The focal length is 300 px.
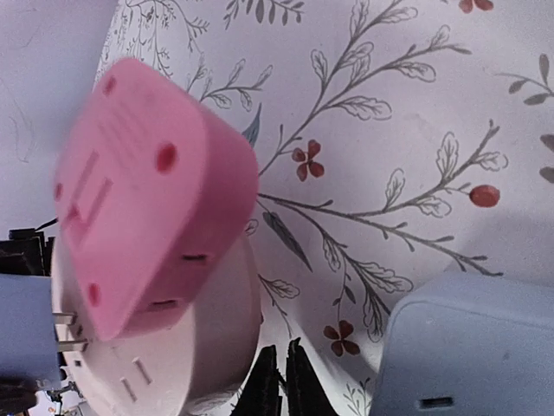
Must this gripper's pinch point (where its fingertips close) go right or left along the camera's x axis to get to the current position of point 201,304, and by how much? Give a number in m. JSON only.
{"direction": "left", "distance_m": 0.019}

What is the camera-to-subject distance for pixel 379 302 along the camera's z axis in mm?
83

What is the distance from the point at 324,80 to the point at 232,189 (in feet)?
0.20

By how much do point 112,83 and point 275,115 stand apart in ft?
0.20

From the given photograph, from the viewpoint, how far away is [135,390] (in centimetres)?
7.0

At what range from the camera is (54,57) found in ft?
1.13

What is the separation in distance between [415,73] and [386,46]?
0.53 inches

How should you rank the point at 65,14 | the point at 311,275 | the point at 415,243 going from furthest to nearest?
the point at 65,14 > the point at 311,275 > the point at 415,243

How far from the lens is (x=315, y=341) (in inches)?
3.99

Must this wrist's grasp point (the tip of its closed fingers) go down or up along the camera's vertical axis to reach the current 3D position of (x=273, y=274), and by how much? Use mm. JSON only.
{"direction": "up", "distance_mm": 26}

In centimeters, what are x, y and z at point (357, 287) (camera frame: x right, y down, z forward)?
(2.5, 2.5, 8.9)

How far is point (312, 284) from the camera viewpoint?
101 millimetres

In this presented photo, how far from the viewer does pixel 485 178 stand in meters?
0.06

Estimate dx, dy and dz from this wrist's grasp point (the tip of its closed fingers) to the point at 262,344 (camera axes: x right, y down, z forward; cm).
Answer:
(-0.8, 0.9, 2.8)

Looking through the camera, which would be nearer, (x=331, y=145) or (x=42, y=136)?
(x=331, y=145)

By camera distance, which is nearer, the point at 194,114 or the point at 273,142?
the point at 194,114

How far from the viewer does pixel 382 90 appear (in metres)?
0.08

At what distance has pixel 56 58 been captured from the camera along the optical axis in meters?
0.35

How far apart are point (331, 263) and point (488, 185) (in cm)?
5.5

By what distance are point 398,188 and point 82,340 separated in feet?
0.40

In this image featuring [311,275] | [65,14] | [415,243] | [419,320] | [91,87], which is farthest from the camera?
[91,87]

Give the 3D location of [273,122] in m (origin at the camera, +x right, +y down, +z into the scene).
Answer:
(-0.002, -0.032, 0.111)

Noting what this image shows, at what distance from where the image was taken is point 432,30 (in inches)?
2.58

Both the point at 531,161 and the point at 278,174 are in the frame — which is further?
the point at 278,174

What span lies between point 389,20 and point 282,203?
73mm

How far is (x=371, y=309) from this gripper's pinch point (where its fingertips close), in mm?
35

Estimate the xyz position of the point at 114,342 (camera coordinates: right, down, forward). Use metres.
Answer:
(-0.051, 0.042, 0.076)
